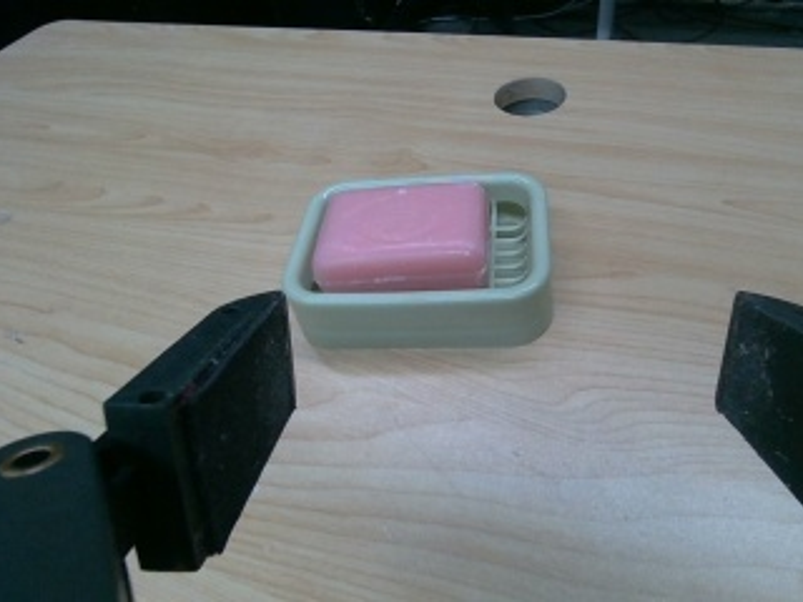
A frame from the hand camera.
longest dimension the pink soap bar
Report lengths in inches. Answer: 3
